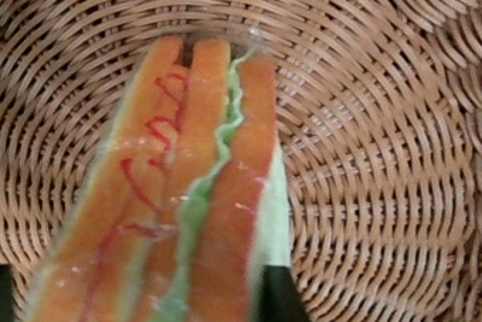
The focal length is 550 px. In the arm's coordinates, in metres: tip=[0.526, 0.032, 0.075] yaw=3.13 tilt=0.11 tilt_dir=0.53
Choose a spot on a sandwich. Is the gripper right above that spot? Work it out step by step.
Sandwich: pixel (170, 251)
Going straight down, the gripper lands at: (140, 285)
Offset right in the image ≈ 0.012 m
Offset up in the image ≈ 0.022 m
Image right, in the arm's axes = (cos(yaw), sin(yaw)) = (cos(3.13), sin(3.13)) = (-1.000, 0.012)
Image up, in the arm's axes = (-sin(yaw), cos(yaw)) = (-0.012, -1.000)
Move = offset right · image right + offset up · image up = 0.012 · (-1.000, 0.012) + 0.022 · (-0.012, -1.000) = (-0.012, -0.022) m
New position = tip + move = (0.526, 0.032) + (-0.012, -0.022) = (0.514, 0.010) m
Length of the move = √((-0.012)² + (-0.022)²) = 0.025 m
Lined up (within 0.02 m)? 0.025 ≥ 0.02, so no
